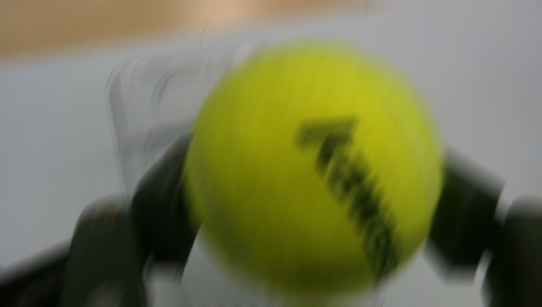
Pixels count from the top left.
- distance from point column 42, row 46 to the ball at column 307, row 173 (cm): 32.6
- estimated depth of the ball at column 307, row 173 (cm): 4.1
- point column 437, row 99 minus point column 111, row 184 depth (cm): 7.8
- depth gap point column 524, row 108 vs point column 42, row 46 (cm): 4.8
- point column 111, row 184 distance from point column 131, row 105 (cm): 6.7
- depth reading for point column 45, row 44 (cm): 26.0
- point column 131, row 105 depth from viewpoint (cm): 19.1
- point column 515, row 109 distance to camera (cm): 30.4
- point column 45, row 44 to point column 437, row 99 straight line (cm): 39.3
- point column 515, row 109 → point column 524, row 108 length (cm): 1.3
